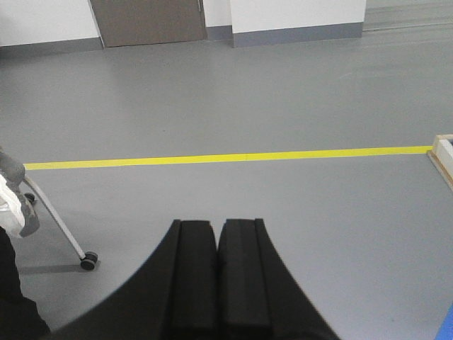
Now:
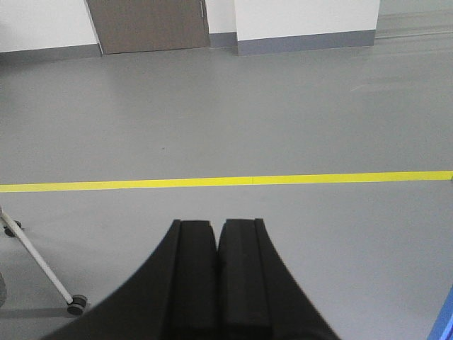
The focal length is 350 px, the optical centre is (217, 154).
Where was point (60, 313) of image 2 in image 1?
[74, 268]
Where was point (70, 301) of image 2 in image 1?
[83, 257]
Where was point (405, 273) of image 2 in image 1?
[380, 229]
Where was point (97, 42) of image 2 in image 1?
[98, 35]
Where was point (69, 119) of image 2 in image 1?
[74, 106]
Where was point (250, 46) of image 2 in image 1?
[245, 38]
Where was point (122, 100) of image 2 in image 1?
[124, 89]
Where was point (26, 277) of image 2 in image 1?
[41, 240]
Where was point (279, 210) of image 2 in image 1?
[270, 181]
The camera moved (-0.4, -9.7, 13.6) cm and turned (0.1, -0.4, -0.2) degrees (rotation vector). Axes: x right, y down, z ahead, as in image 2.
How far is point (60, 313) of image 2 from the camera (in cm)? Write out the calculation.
In image 1: (74, 268)
Lens distortion: small
Without the rotation = (74, 268) rotated by (-0.1, 0.4, 0.2) degrees = (76, 268)
Parallax in y = 268 - 313 = -45 px
Pixels from centre = 268 - 154 = 114 px
Depth = (focal length × move down - pixels from centre × move ahead) / parallax = (350 × (-9.7) - 114 × 13.6) / (-45) = (-3395 - 1550.4) / (-45) = -4945.4 / (-45) = 109.9 cm
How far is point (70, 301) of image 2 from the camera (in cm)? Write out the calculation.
In image 1: (83, 257)
Lens distortion: small
Without the rotation = (83, 257) rotated by (-0.1, 0.4, 0.2) degrees = (85, 257)
Parallax in y = 257 - 301 = -44 px
Pixels from centre = 257 - 154 = 103 px
Depth = (focal length × move down - pixels from centre × move ahead) / parallax = (350 × (-9.7) - 103 × 13.6) / (-44) = (-3395 - 1400.8) / (-44) = -4795.8 / (-44) = 109.0 cm
